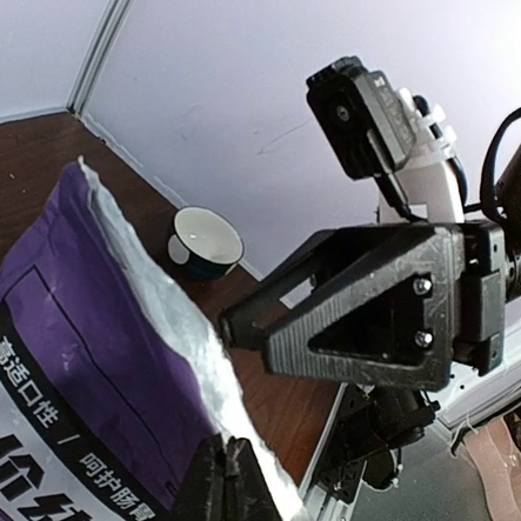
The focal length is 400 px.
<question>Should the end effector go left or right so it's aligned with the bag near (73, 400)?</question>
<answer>Left, no doubt.</answer>
